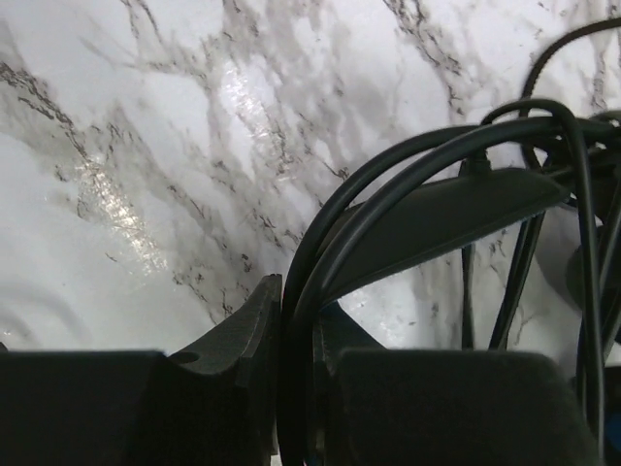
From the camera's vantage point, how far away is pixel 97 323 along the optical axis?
0.160m

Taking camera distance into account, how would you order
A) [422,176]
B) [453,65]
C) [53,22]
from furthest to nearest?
[453,65]
[53,22]
[422,176]

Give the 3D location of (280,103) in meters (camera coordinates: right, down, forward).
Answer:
(-0.014, -0.058, 0.165)

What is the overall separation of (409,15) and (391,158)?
9.0 cm

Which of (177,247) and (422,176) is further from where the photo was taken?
(177,247)

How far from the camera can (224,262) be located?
0.553 ft

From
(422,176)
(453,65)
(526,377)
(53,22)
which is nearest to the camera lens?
(526,377)

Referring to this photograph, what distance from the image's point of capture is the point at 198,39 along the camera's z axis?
0.506 feet

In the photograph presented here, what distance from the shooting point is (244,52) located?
0.521 feet

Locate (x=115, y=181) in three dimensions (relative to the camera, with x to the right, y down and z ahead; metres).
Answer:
(-0.081, -0.023, 0.154)

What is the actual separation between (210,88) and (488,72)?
0.133 meters

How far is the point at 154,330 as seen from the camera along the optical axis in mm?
166

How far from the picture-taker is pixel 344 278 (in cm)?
10.5

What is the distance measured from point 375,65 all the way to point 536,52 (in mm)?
87

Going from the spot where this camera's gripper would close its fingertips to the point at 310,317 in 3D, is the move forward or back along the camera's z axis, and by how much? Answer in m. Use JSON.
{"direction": "back", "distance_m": 0.046}

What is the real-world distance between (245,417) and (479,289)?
0.168 metres

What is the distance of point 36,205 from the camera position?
0.490 feet

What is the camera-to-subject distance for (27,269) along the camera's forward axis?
15.2cm

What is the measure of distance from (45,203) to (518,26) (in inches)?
9.02

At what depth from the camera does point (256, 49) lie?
0.524 ft

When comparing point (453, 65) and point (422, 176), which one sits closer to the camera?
point (422, 176)

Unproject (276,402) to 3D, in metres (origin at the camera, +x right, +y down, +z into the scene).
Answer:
(-0.010, 0.044, 0.102)

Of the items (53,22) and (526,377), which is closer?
(526,377)

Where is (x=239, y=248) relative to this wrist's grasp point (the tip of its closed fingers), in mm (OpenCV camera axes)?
(-26, -14, 20)

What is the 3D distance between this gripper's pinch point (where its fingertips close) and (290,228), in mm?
33

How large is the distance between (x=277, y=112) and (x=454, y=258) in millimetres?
113

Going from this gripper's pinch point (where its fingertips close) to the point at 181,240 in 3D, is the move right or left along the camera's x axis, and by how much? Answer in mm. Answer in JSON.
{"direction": "left", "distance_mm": 50}
